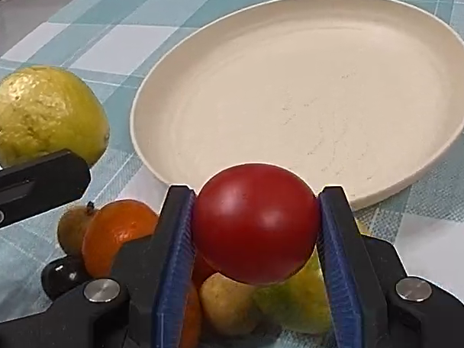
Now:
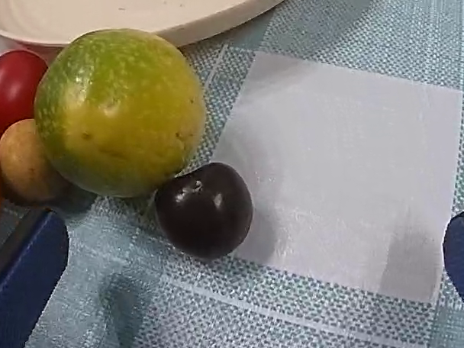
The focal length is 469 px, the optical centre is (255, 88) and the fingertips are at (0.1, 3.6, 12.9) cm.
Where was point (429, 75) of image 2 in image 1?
out of view
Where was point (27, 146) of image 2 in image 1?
[234, 294]
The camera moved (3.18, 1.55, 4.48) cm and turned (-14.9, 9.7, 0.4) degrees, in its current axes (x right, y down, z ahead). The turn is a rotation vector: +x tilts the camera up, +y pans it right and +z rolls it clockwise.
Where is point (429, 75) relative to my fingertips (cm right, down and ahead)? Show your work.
Same point in image 1: out of view, so can't triangulate
Depth by eye ≈ 15.9 cm
Right of the camera ≈ 6.2 cm
Down from the camera ≈ -0.4 cm
From the fingertips = (right, down, depth) − fingertips = (6.2, -0.4, 15.9) − (0.1, 3.6, 12.9) = (6.1, -4.0, 3.0) cm
Would the fingertips close on that exact spot? no
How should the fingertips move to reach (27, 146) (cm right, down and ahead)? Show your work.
Same point in image 1: (234, 294)
Lens distortion: too large to triangulate
Depth by eye ≈ 12.8 cm
Right of the camera ≈ -6.8 cm
Down from the camera ≈ 1.7 cm
From the fingertips = (right, down, depth) − fingertips = (-6.8, 1.7, 12.8) − (0.1, 3.6, 12.9) = (-6.9, -1.9, -0.1) cm
Would the fingertips close on that exact spot? no
